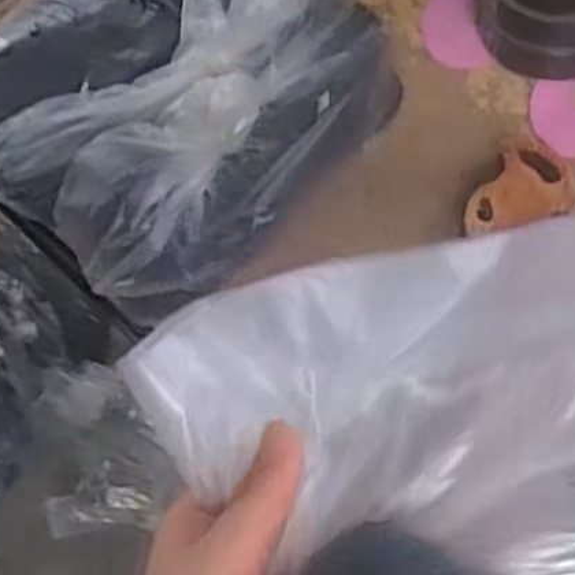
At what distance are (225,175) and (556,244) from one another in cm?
26.4

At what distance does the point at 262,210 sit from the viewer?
0.603 m

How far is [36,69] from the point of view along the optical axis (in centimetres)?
63.2

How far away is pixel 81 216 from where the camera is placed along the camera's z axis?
0.605 metres

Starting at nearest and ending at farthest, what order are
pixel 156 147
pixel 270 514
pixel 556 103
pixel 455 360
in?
pixel 270 514
pixel 455 360
pixel 156 147
pixel 556 103

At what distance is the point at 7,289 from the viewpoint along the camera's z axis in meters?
1.343

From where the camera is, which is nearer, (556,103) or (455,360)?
(455,360)

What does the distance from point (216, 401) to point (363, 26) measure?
41.4cm

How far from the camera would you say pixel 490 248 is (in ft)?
1.392

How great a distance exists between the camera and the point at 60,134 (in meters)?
0.613

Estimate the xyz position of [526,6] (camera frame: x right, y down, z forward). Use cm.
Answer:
(15.7, -18.3, 62.1)

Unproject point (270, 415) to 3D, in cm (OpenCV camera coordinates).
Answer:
(-0.6, 4.6, 33.2)

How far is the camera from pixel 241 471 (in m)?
0.323

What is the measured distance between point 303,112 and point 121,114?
115mm

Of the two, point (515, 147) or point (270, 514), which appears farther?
point (515, 147)

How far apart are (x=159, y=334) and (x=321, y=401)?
64 mm

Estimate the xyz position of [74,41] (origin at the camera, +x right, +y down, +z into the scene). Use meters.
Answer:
(-0.134, -0.155, 0.640)

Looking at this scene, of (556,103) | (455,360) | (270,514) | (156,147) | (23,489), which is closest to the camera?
(270,514)

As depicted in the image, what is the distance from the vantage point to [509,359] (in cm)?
37.7

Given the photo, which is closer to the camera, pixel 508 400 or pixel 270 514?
pixel 270 514

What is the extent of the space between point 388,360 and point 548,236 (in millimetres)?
113

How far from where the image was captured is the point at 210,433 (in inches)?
12.70

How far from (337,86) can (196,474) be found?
0.377 m
